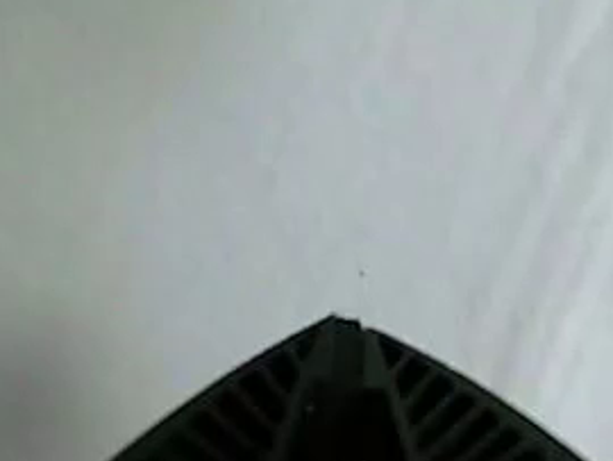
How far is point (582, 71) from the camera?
0.198m

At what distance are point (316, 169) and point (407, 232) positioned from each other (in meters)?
0.023

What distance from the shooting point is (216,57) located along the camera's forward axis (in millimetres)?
213

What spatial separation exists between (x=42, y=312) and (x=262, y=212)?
0.174 feet

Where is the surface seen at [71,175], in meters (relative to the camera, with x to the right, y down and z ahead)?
(-0.049, -0.012, 0.223)

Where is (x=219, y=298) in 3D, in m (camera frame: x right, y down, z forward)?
(-0.018, 0.014, 0.219)

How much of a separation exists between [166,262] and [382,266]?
4.6 centimetres

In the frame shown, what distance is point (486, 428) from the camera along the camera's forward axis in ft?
0.366

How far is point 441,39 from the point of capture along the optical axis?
0.203m

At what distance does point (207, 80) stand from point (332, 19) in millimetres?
29

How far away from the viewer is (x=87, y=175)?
22.2 cm

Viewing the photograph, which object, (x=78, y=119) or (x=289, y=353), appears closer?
(x=289, y=353)

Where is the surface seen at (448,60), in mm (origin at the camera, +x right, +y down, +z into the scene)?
(28, -34, 203)

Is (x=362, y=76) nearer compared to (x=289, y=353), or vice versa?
(x=289, y=353)

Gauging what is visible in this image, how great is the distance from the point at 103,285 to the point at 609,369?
107 mm

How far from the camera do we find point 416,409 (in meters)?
0.116

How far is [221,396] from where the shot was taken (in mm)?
117

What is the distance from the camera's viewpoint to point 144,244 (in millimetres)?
221

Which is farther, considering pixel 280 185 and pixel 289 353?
pixel 280 185

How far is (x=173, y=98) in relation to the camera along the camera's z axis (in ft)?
0.709

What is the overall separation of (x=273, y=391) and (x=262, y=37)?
109 mm
